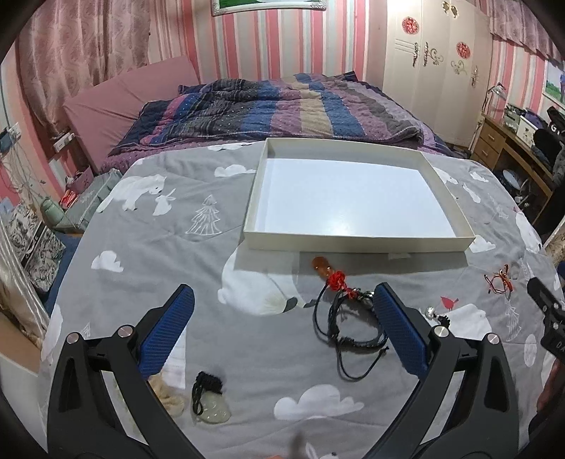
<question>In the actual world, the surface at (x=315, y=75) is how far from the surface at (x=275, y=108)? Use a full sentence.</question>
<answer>The surface at (x=275, y=108) lies at a distance from the surface at (x=315, y=75) of about 139.5cm.</answer>
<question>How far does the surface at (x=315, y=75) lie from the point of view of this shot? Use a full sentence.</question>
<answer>Along the camera's viewing axis, the surface at (x=315, y=75) is 209.5cm out.</answer>
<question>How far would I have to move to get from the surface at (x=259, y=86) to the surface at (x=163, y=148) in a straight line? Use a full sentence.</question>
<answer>In the real scene, the surface at (x=259, y=86) and the surface at (x=163, y=148) are separated by 92.1cm, point to point.</answer>
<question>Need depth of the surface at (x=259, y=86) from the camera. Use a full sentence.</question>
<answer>The photo places the surface at (x=259, y=86) at a depth of 146.8cm.</answer>
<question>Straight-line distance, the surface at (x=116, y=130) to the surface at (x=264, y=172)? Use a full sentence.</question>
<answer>The Euclidean distance from the surface at (x=116, y=130) to the surface at (x=264, y=172) measures 148.5cm.</answer>
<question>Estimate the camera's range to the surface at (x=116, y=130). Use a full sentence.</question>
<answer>Along the camera's viewing axis, the surface at (x=116, y=130) is 110.7cm out.</answer>
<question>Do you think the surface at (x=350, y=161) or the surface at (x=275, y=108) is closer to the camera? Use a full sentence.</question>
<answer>Comparing the surface at (x=350, y=161) with the surface at (x=275, y=108), the nearer to the camera is the surface at (x=350, y=161).</answer>
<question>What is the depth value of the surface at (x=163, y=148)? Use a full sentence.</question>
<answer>The surface at (x=163, y=148) sits 105.8cm from the camera.</answer>
